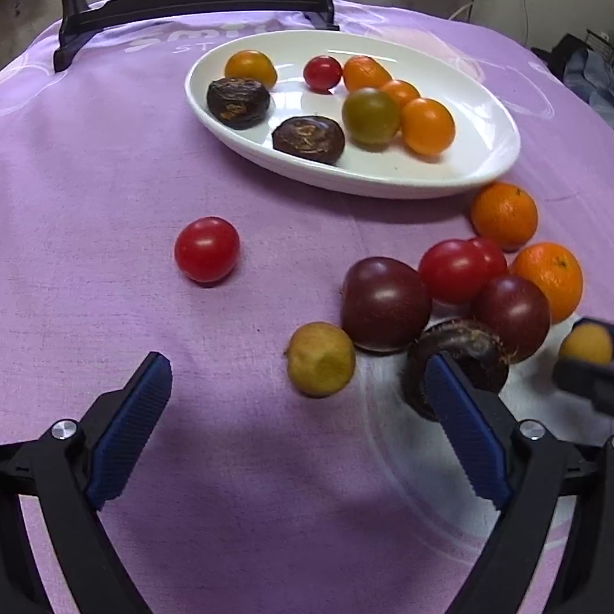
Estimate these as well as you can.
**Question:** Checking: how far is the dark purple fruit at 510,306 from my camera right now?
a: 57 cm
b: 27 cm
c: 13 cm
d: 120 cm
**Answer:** c

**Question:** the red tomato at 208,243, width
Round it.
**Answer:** 3 cm.

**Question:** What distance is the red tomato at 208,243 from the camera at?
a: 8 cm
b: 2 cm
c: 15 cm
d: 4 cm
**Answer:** c

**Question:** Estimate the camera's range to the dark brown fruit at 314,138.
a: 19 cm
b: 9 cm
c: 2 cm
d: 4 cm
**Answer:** a

